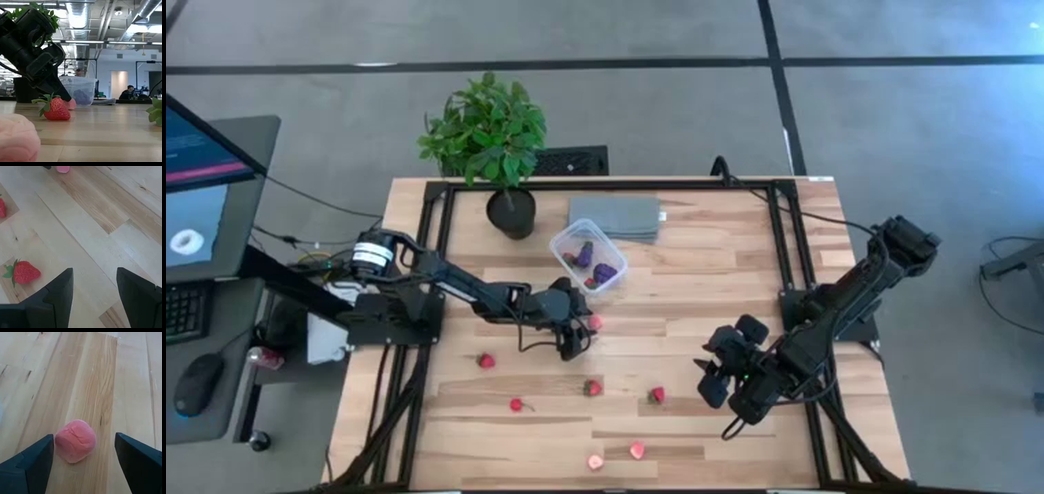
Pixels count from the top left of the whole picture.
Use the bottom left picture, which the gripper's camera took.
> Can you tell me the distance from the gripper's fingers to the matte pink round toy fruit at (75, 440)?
The gap is 6 millimeters.
